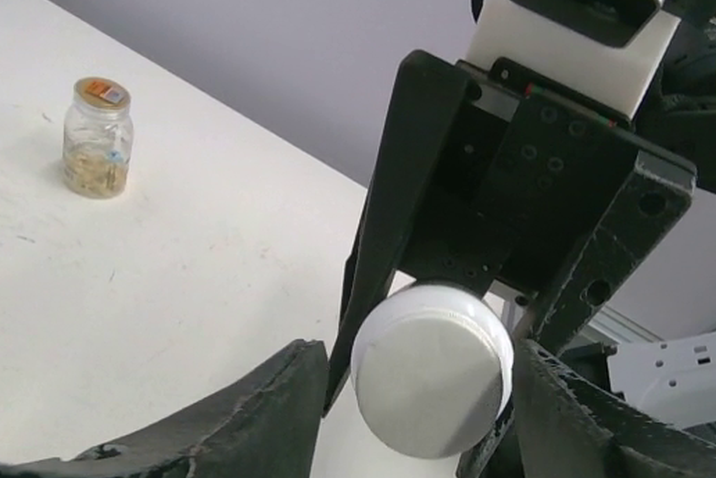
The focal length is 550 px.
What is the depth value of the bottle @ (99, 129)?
roughly 43 centimetres
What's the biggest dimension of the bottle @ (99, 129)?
roughly 10 centimetres
